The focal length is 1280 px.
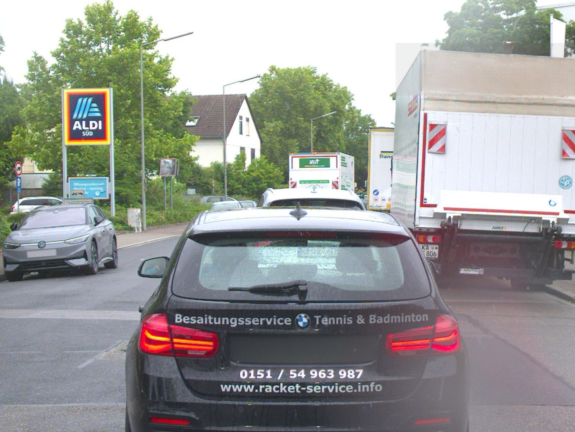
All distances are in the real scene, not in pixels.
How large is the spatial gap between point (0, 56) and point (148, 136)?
27.9 meters

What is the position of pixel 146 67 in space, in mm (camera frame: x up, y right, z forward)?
(7548, -7221, 65420)

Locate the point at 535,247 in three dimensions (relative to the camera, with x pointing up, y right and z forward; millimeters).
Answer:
(-470, 3769, 19302)

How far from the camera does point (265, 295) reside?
21.7 feet

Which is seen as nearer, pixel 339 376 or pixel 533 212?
pixel 339 376

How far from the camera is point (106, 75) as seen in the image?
66562 millimetres

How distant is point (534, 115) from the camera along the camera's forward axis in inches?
744

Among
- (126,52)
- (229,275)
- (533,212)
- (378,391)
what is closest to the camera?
(378,391)

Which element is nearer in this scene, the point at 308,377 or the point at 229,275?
the point at 308,377

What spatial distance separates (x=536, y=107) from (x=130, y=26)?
51213 millimetres

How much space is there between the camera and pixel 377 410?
19.0 ft

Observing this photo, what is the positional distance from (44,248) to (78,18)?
43.0 metres

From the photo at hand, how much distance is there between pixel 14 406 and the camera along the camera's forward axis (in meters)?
9.37

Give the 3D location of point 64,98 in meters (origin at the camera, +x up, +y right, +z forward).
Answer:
(6.01, -11.53, 66.24)

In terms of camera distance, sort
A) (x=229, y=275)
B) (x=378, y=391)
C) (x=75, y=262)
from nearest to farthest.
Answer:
(x=378, y=391)
(x=229, y=275)
(x=75, y=262)

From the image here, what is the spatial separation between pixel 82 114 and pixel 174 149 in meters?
11.2

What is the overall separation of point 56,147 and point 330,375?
60.1 m

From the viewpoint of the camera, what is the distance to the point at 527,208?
1887 cm

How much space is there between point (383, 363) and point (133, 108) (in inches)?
2414

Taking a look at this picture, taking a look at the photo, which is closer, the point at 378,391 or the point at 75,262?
the point at 378,391

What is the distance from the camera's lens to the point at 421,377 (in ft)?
19.0

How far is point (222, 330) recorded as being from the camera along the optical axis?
5823 millimetres

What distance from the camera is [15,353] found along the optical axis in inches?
484
